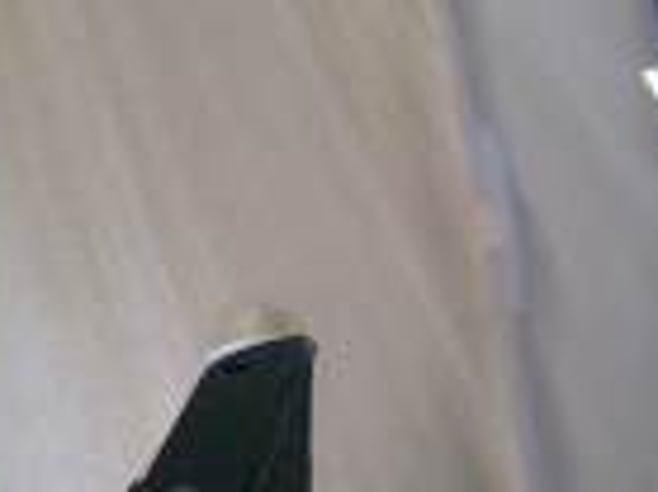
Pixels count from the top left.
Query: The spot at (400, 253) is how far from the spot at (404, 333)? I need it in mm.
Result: 15 millimetres
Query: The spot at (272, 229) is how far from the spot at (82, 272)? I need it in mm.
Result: 34 millimetres
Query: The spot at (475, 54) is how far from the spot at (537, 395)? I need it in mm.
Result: 68 millimetres
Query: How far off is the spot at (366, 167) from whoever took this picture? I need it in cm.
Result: 18.4 centimetres
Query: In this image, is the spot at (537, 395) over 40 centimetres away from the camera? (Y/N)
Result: N
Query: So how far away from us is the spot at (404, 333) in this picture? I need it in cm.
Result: 16.7 centimetres
